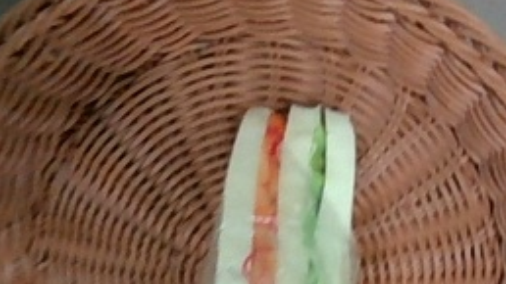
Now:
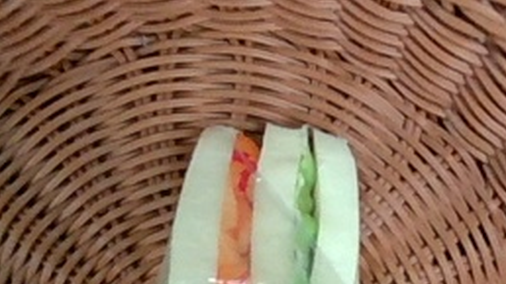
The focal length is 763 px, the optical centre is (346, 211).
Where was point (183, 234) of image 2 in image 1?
[231, 186]
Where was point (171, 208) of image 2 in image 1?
[225, 167]
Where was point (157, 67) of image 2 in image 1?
[213, 65]
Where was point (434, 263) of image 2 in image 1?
[418, 203]
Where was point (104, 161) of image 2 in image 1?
[179, 134]
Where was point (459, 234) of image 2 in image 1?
[437, 181]
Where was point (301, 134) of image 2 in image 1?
[315, 112]
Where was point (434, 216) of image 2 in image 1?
[418, 168]
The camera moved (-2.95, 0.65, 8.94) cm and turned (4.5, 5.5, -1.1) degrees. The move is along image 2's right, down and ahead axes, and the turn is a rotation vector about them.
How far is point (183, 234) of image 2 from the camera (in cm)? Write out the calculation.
In image 1: (231, 186)
Lens distortion: small
Corrected for the turn = (231, 186) rotated by (-4.5, -5.5, 1.1) degrees = (155, 243)
Shift in x = 155 - 183 = -28 px
Pixels from centre = 155 - 346 = -191 px
Depth = (focal length * move right - pixels from centre * move ahead) / shift = (763 * (-2.95) - (-191) * 8.94) / (-28) = (-2250.85 - (-1707.54)) / (-28) = -543.31 / (-28) = 19.4 cm
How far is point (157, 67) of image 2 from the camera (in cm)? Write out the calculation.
In image 1: (213, 65)
Lens distortion: small
Corrected for the turn = (213, 65) rotated by (-4.5, -5.5, 1.1) degrees = (140, 121)
Shift in y = 121 - 67 = 54 px
Pixels from centre = 121 - 211 = -90 px
Depth = (focal length * move down - pixels from centre * move ahead) / shift = (763 * 0.65 - (-90) * 8.94) / 54 = (495.95 - (-804.6)) / 54 = 1300.55 / 54 = 24.1 cm
